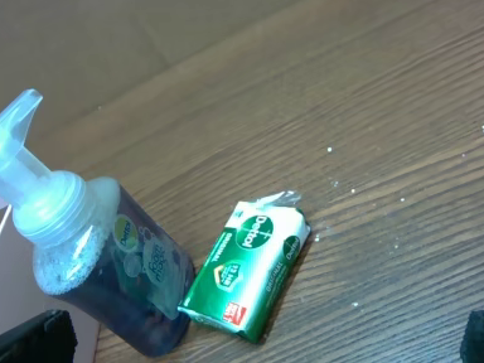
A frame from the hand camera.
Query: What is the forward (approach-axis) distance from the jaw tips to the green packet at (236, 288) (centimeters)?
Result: approximately 12.8cm
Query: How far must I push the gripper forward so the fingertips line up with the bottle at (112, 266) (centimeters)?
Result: approximately 11.3cm
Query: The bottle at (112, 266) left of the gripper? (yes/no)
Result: yes
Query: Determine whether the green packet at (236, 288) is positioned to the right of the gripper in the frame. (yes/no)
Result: no
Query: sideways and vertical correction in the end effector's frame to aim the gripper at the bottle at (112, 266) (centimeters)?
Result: left 8.3cm, then down 6.3cm
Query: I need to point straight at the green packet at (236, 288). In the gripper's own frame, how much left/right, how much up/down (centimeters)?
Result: left 1.7cm, then down 8.9cm
